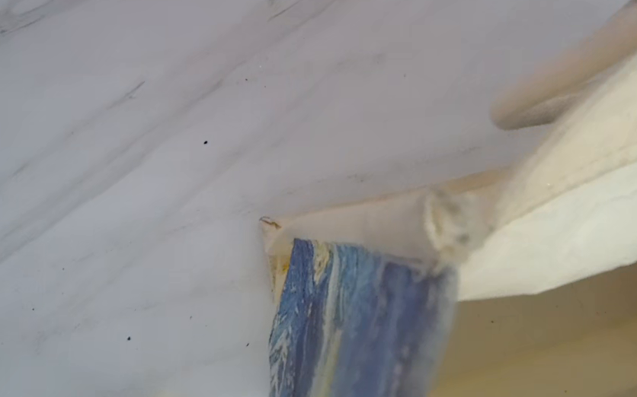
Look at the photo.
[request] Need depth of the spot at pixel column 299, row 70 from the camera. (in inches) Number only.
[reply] 15
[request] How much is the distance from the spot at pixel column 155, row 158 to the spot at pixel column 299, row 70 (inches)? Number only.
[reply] 5
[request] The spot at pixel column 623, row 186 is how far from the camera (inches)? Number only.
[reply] 5
